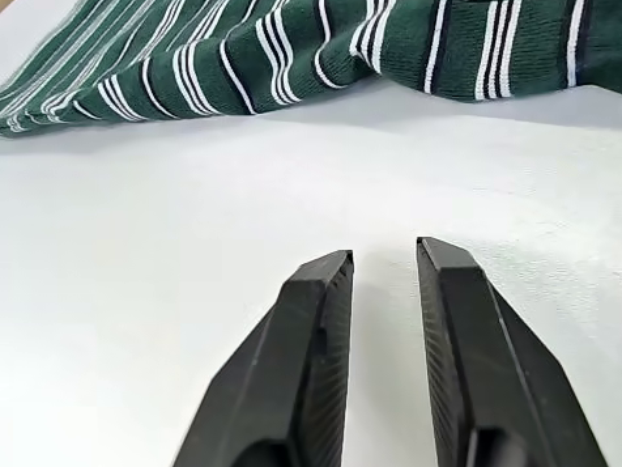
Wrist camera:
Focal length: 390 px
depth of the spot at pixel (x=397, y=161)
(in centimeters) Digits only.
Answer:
13.6
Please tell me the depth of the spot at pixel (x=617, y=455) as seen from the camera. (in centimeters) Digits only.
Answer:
7.6
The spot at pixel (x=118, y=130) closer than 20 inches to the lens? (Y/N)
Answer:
Y
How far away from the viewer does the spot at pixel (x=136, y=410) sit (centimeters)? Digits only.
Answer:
14.0
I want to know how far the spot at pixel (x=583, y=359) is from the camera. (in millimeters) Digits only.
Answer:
85
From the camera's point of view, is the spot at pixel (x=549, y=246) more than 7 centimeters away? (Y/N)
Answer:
Y
